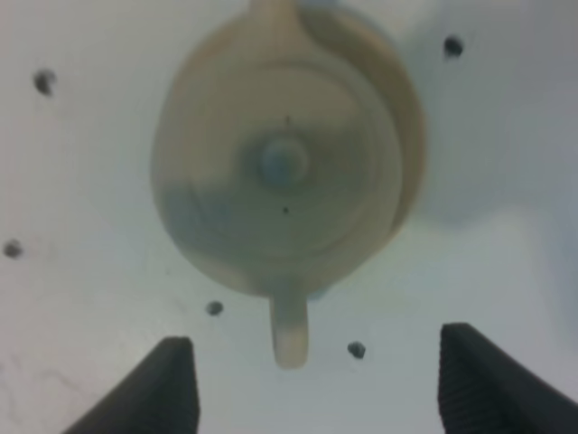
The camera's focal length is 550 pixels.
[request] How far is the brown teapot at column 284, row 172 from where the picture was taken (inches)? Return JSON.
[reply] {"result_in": 8.8}
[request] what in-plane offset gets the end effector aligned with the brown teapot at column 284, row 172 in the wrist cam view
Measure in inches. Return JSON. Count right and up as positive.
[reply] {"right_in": -0.1, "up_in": 0.2}
